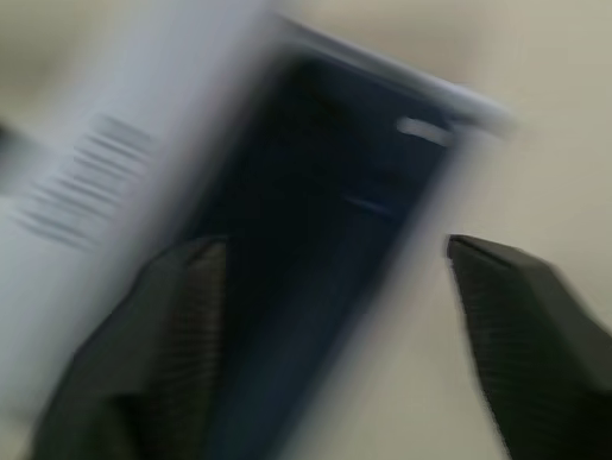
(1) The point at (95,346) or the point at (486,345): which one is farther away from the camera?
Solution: point at (486,345)
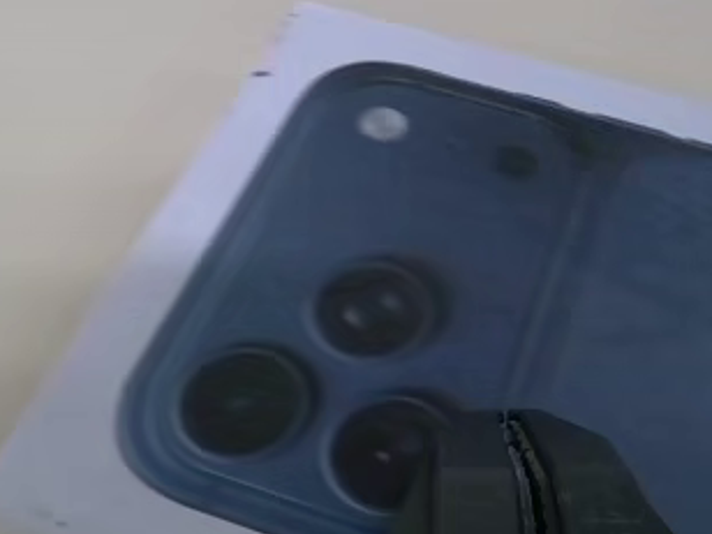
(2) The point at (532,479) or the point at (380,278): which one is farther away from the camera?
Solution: point at (380,278)
